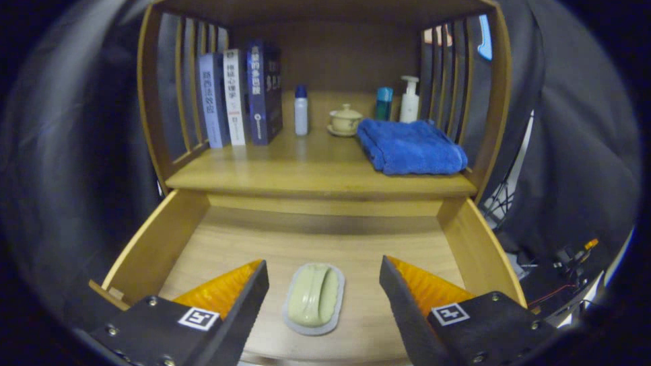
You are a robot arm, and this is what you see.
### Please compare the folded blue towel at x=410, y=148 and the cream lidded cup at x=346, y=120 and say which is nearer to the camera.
It's the folded blue towel.

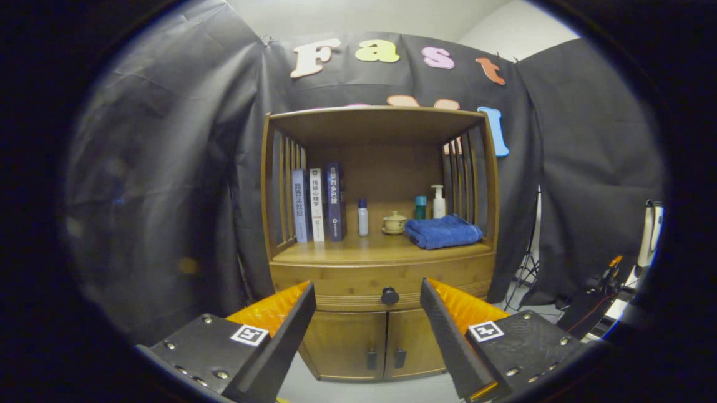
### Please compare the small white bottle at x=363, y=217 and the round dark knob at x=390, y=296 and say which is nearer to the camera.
It's the round dark knob.

